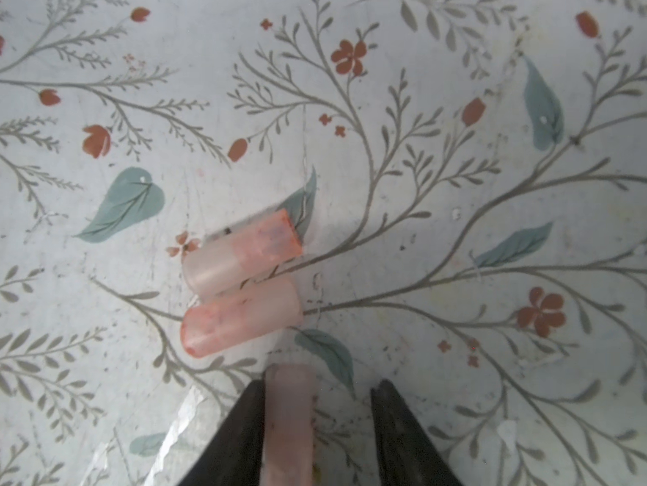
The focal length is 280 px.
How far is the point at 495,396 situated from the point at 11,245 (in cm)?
17.7

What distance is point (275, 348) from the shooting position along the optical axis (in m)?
0.099

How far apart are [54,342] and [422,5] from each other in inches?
6.81

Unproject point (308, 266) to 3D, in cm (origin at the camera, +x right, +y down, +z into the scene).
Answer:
(-0.5, 0.8, 9.9)

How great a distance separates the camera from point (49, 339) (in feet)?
0.332

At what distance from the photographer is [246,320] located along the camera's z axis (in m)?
0.097

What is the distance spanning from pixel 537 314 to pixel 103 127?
0.165 metres

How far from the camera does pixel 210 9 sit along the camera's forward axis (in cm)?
10.3

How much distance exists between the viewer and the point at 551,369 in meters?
0.096

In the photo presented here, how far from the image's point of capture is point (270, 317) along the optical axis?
0.097 meters

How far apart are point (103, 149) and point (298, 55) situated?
0.078 m

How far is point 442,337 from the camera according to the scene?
0.097 meters

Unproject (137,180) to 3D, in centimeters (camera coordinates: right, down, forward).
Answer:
(-6.7, -2.1, 10.2)

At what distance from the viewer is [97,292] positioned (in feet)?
0.332

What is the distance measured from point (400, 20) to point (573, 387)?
13.2 centimetres

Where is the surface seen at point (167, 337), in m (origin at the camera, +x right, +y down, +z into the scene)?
(-0.054, 0.031, 0.100)

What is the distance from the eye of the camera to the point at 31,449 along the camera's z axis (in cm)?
10.0

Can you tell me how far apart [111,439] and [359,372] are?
3.47 inches
